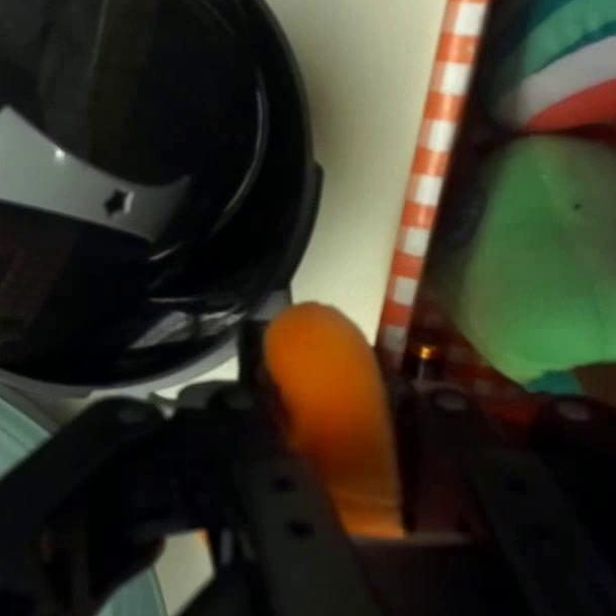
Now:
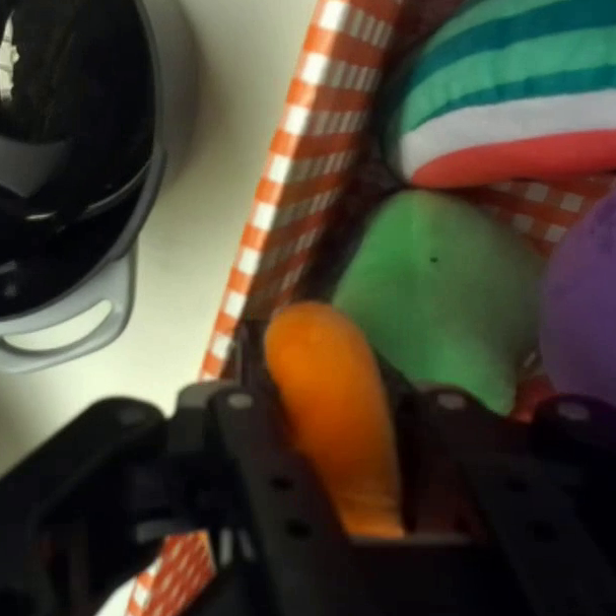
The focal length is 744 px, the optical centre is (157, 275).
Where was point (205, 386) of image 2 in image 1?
on the gripper
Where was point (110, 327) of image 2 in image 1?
hidden
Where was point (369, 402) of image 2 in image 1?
on the gripper
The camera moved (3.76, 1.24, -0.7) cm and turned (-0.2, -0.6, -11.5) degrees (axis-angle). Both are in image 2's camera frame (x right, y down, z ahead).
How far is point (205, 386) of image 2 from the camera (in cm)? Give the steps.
Same point in image 1: it moves with the camera, so can't triangulate
Depth by eye ≈ 13.6 cm
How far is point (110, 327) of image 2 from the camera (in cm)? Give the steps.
Same point in image 1: hidden, so can't triangulate
Depth by eye ≈ 21.0 cm
